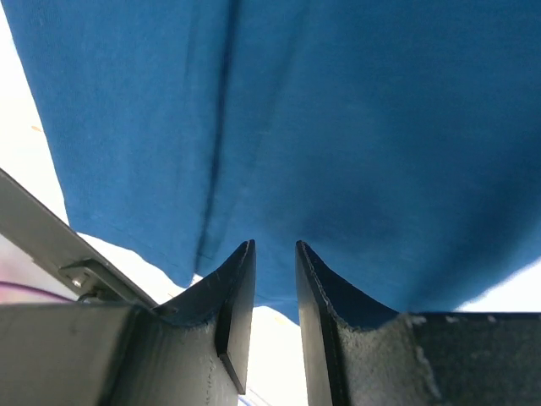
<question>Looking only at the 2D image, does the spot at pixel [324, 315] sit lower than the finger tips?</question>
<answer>yes</answer>
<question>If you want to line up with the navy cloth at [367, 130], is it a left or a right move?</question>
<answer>right</answer>
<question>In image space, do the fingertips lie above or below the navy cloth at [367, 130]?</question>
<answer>below</answer>
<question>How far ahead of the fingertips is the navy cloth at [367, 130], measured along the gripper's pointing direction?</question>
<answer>9 millimeters</answer>
